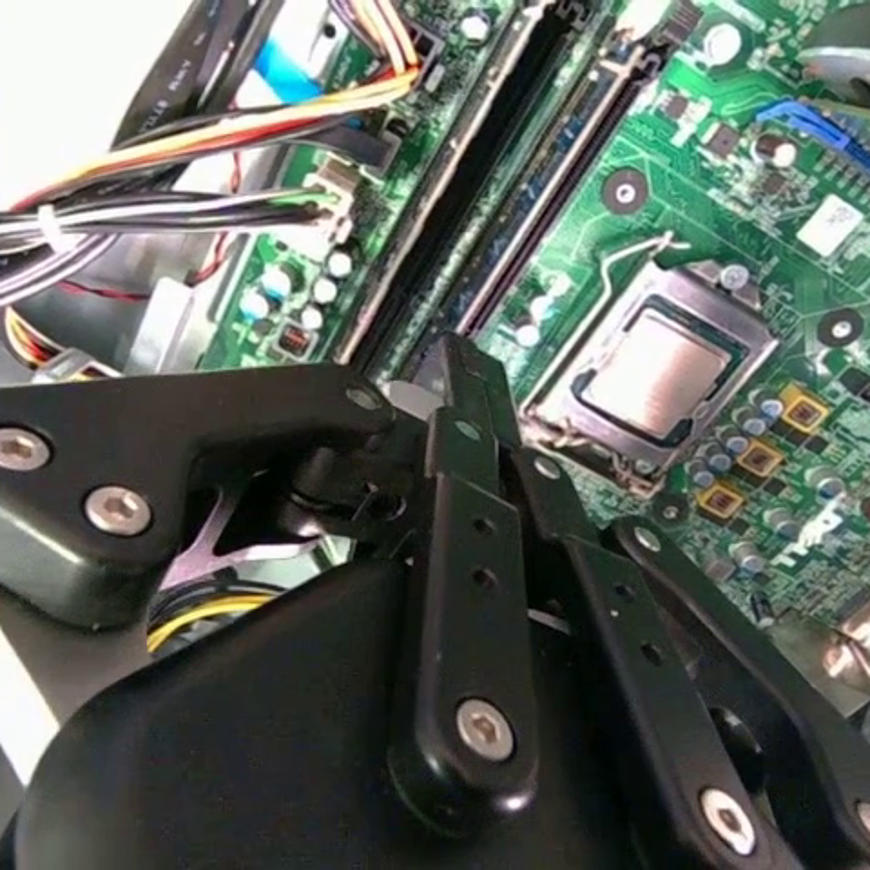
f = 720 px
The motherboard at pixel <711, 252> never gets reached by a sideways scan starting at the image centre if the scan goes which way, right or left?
Left.
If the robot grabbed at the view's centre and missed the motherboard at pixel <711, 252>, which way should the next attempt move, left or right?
Right.
